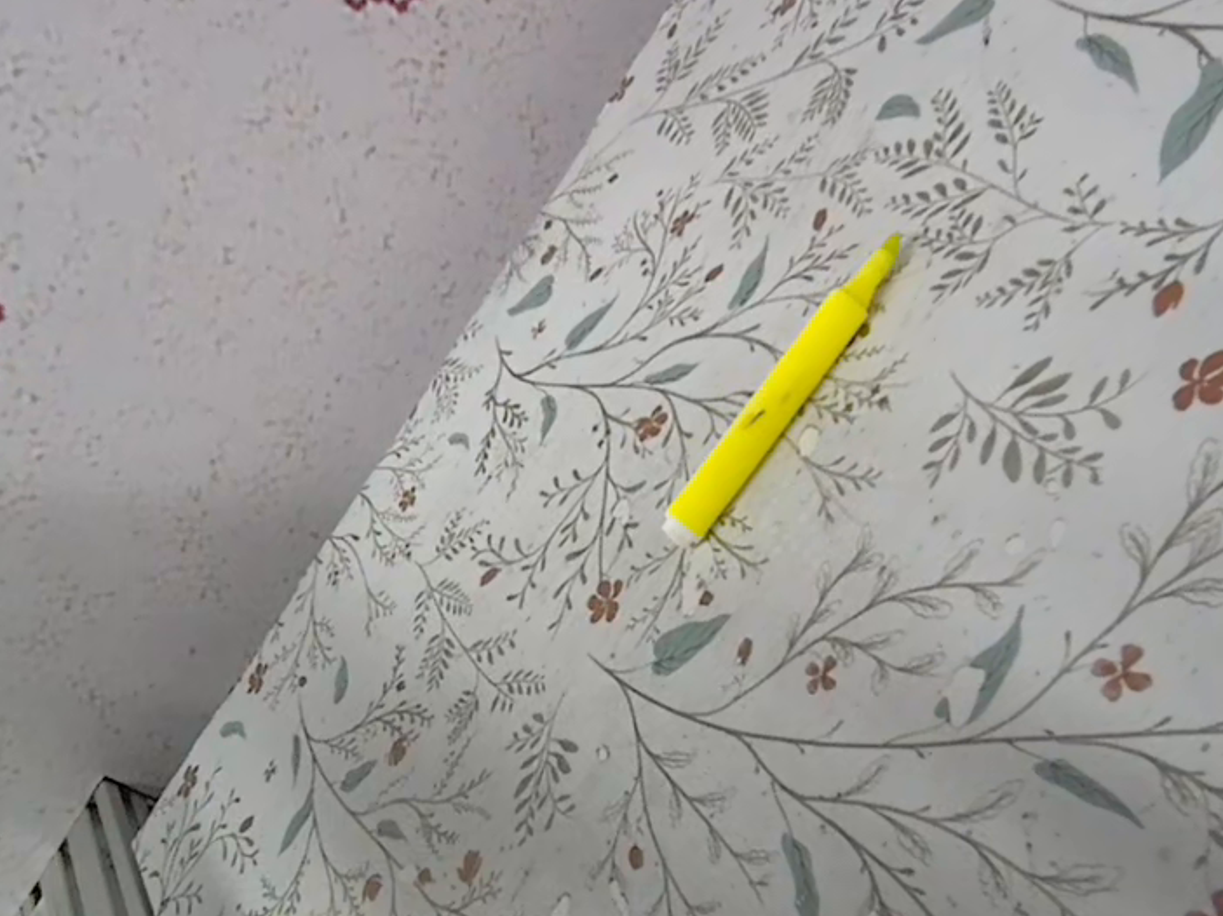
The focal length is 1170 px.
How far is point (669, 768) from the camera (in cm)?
37.9
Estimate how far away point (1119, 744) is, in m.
0.279
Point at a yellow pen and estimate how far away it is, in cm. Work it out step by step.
Location: (840, 317)
Edge pixels: (674, 542), (898, 237)
Apparent size = √((898 - 674)² + (542 - 237)²) = 378 px
Real size ≈ 12.5 cm
Distance = focal length × real size / apparent size = 1170 × 12.5 / 378 = 38.7 cm
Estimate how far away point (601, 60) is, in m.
0.697
